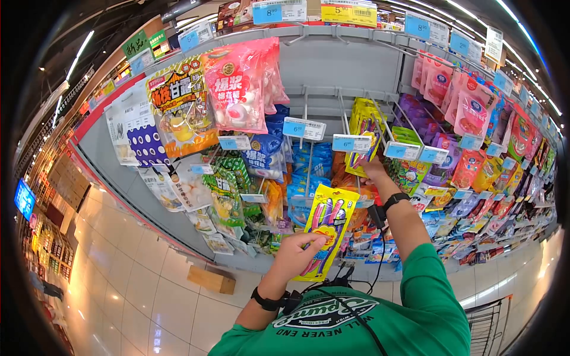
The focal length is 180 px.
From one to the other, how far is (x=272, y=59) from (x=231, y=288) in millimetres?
1609

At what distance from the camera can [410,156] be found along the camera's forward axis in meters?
0.349

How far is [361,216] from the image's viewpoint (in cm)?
69.3

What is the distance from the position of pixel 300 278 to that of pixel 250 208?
0.371 metres

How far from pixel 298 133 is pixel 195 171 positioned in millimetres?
354

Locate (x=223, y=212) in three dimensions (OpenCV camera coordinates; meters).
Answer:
(-0.262, 0.109, 0.665)

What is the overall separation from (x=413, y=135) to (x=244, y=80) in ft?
1.615

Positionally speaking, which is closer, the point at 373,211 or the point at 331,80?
the point at 373,211

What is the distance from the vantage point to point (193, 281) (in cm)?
131.6

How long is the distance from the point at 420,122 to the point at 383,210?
1.218ft

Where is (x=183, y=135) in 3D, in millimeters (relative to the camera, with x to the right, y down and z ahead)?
(-287, -131, 416)

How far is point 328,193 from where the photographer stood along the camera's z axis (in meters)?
0.368

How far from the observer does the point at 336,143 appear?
1.201 feet

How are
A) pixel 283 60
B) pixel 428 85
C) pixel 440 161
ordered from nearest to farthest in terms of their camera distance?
pixel 440 161 → pixel 428 85 → pixel 283 60

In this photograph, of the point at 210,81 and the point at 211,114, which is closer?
the point at 210,81

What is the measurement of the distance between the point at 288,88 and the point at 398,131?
16.68 inches

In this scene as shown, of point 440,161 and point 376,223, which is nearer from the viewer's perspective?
point 440,161

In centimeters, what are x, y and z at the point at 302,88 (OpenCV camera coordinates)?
(4.3, -36.5, 63.1)

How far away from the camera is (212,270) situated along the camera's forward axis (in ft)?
4.911

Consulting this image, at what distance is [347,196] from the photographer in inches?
14.84

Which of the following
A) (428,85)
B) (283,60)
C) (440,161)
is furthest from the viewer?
(283,60)

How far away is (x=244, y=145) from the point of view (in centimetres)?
41.0

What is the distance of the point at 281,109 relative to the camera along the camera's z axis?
0.627 m
